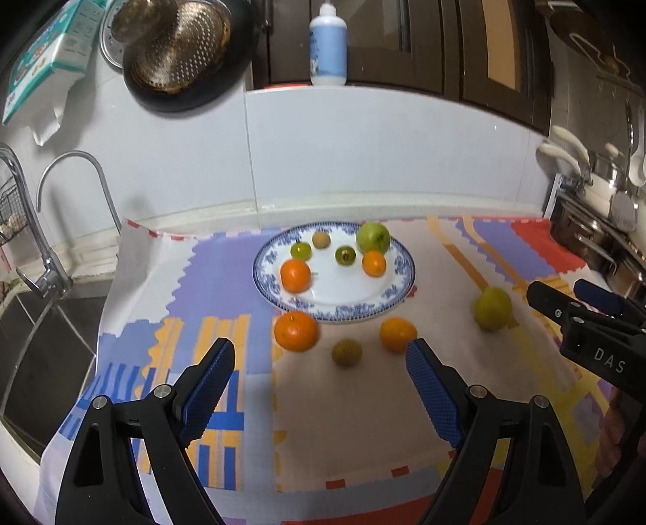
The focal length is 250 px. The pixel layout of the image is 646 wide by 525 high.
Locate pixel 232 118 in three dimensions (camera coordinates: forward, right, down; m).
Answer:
(0.309, -0.134, -0.238)

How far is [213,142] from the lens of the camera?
0.327 meters

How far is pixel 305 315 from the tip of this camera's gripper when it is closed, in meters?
0.105

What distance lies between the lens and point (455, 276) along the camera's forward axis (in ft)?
1.059

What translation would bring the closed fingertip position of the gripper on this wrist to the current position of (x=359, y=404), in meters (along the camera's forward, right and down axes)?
(0.059, 0.034, 0.076)

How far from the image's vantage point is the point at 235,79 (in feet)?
0.862

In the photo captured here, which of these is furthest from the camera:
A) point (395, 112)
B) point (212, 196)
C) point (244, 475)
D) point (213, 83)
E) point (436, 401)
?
point (212, 196)

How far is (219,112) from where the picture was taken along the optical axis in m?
0.298

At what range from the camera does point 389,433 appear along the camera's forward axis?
6.52 inches

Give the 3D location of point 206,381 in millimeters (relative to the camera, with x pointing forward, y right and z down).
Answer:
(77, -41, 39)

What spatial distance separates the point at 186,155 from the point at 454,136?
467 millimetres

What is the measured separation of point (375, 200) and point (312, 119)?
0.179 m

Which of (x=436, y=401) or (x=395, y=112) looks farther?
(x=395, y=112)

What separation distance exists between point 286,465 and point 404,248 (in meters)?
0.314

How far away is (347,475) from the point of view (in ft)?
0.460

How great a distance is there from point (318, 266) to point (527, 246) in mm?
447

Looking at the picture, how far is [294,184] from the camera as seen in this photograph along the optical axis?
392 mm

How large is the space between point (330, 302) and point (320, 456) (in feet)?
0.557

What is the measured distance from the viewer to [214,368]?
0.085 meters

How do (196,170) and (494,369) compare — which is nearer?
(494,369)

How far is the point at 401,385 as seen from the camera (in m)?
0.201

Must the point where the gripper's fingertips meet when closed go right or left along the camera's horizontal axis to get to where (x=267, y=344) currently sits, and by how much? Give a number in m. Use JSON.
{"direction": "left", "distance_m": 0.053}

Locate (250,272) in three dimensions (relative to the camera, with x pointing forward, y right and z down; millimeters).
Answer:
(338, -97, -3)

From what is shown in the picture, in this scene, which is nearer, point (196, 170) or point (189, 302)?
point (189, 302)

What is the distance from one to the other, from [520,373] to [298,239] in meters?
0.361

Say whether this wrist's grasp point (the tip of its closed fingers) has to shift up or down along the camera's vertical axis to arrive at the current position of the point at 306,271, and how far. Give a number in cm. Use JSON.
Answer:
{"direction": "up", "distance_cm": 3.8}

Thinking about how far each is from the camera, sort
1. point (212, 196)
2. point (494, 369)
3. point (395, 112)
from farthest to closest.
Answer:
point (212, 196) → point (395, 112) → point (494, 369)
